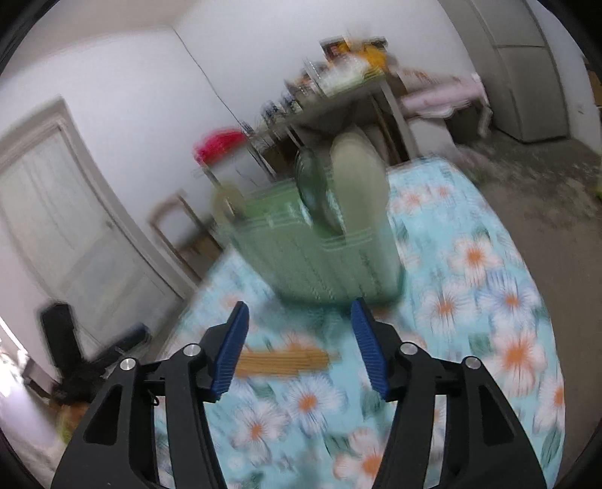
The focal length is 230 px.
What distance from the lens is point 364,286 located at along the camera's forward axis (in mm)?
219

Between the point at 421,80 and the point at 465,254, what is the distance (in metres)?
1.906

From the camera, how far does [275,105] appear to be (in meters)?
1.405

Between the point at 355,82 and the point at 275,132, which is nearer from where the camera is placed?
the point at 355,82

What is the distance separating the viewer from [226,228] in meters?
0.234

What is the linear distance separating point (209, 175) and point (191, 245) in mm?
456

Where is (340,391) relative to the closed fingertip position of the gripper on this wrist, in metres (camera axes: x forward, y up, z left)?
(0.046, -0.090, -0.036)

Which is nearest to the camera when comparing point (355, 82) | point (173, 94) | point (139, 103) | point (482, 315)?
point (482, 315)

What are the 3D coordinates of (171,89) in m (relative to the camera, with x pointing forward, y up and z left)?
(1.634, 1.576, 1.256)

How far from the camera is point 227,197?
0.834 feet

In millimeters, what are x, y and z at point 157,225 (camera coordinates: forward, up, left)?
(1460, 166, 1024)

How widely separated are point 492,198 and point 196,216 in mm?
2026

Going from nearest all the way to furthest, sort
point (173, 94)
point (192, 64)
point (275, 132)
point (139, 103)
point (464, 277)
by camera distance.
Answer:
point (464, 277)
point (275, 132)
point (139, 103)
point (173, 94)
point (192, 64)

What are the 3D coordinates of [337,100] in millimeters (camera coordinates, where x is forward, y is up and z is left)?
(787, 599, -158)

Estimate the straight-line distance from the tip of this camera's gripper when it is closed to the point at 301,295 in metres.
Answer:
0.143

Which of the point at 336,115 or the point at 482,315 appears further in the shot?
the point at 336,115

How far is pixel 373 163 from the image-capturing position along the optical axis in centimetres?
14.9

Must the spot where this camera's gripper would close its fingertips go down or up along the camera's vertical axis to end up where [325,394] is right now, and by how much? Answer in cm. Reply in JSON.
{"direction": "down", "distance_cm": 9.6}

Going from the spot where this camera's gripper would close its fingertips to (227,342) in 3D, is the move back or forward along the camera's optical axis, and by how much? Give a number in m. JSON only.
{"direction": "back", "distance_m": 0.045}

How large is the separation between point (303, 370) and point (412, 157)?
94.0cm

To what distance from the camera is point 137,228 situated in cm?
136.7

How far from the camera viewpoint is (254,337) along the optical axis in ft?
0.928

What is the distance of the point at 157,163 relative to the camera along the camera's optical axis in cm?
151.1

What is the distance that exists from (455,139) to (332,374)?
75.46 inches

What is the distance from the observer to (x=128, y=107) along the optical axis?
1.278 meters

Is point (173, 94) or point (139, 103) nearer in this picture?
point (139, 103)

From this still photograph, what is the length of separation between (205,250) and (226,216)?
1238mm
